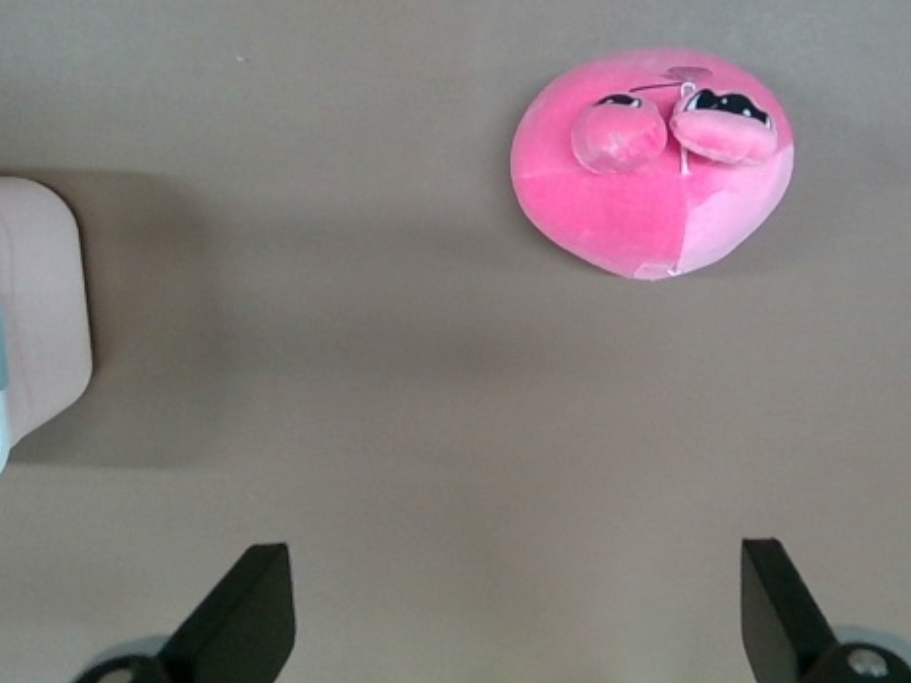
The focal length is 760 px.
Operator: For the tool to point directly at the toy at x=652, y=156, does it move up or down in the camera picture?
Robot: Up
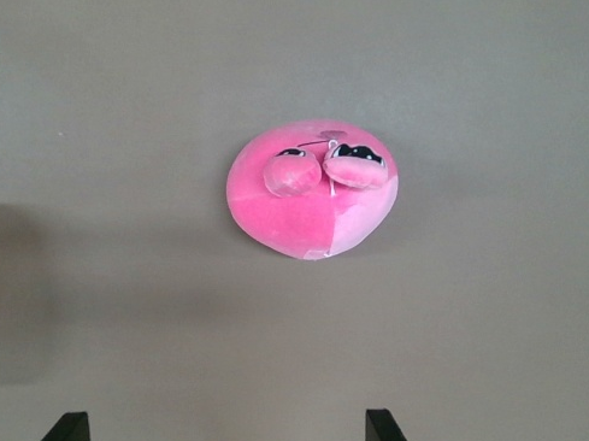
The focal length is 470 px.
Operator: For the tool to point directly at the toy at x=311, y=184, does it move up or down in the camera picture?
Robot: Up
